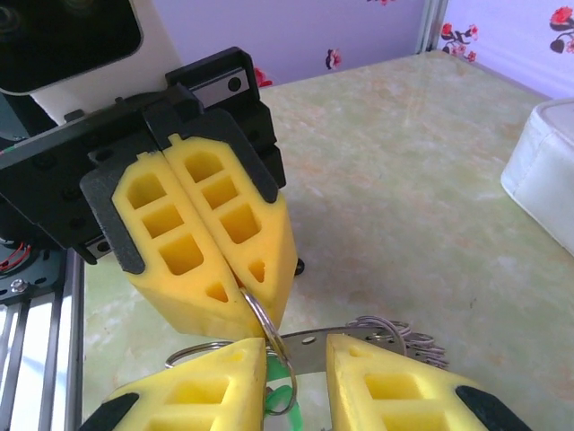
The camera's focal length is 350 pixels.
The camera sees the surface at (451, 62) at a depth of 68.6 centimeters.
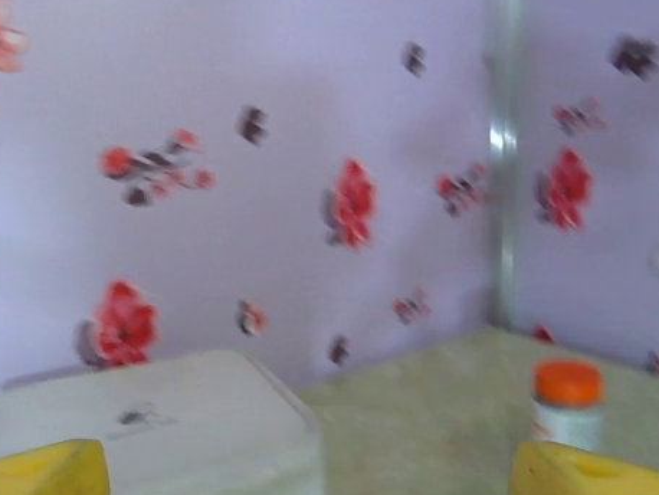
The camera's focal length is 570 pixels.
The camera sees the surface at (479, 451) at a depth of 55.4 centimeters.
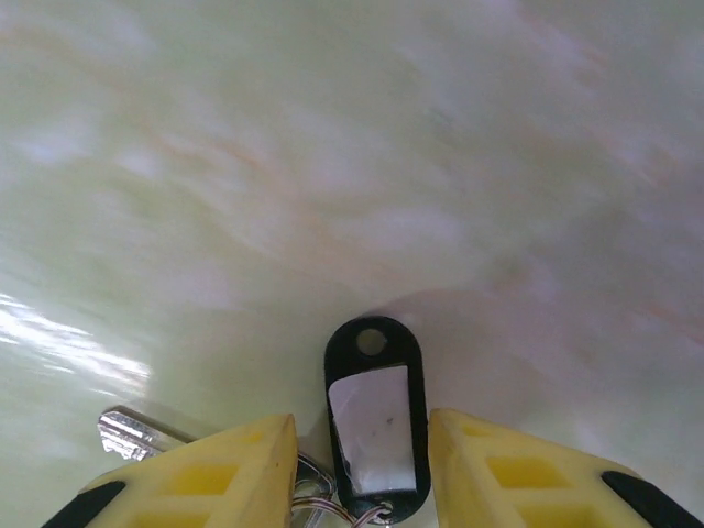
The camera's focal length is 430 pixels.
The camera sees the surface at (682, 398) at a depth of 11.8 centimeters.
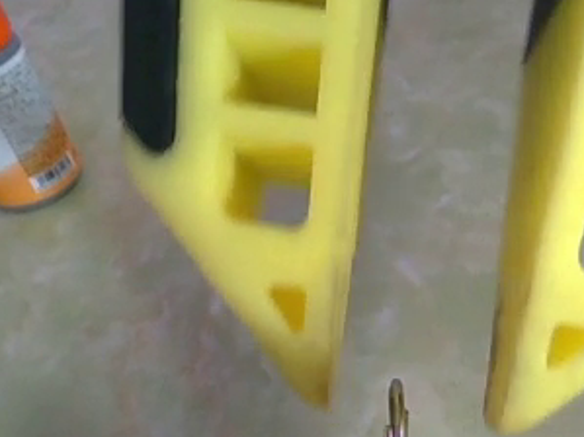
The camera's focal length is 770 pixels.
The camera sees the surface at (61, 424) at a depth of 32.4 centimeters.
